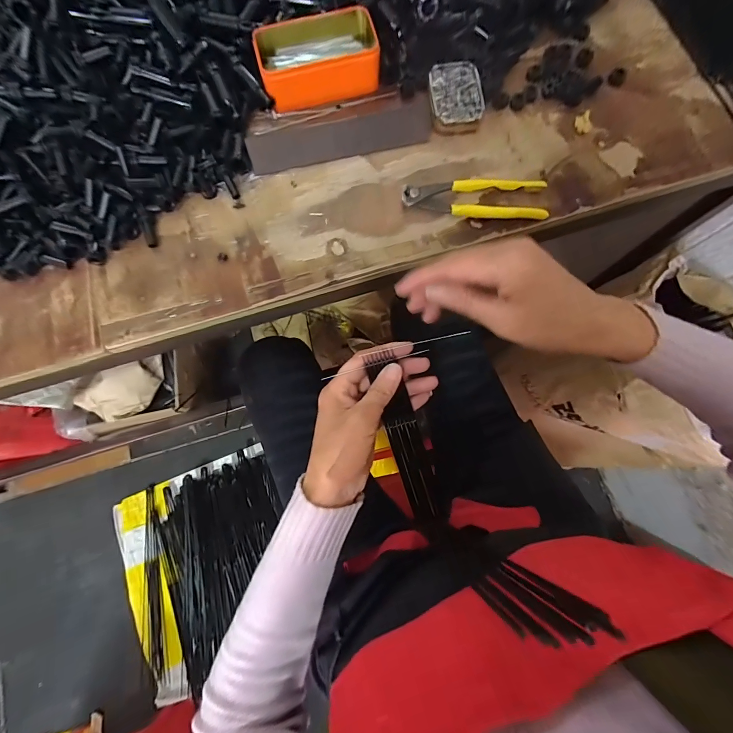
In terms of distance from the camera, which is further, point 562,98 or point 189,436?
point 189,436

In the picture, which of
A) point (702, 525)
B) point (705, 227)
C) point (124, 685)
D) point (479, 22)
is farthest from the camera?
point (124, 685)

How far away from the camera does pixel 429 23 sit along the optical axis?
1.374ft

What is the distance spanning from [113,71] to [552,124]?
1.697ft

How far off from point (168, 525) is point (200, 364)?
18.82 inches

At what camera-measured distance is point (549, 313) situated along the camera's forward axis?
23.4 centimetres

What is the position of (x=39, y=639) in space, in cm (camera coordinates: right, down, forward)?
(-95.2, 79.5, 99.4)

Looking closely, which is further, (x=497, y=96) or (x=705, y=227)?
(x=705, y=227)

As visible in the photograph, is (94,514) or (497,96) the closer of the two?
(497,96)

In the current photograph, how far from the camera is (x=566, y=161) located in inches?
16.29

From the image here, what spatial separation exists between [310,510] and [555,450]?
3.540 feet

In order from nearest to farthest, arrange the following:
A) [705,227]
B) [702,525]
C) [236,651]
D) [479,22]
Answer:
[236,651] < [479,22] < [705,227] < [702,525]

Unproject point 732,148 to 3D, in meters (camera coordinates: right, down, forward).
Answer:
(0.434, -0.259, 0.405)

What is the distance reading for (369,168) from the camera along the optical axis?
416 mm

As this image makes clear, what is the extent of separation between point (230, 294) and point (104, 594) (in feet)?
3.939

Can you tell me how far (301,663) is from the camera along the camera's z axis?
30.4 cm

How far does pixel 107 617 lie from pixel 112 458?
0.470m

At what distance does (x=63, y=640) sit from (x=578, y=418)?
1493 mm

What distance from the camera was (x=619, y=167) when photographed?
411 millimetres

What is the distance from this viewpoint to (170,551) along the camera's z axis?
0.979m

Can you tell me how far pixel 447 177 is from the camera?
0.415 m

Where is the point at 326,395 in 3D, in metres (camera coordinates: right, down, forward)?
(-0.036, 0.025, 0.304)

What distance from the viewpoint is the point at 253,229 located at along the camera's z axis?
0.403 m
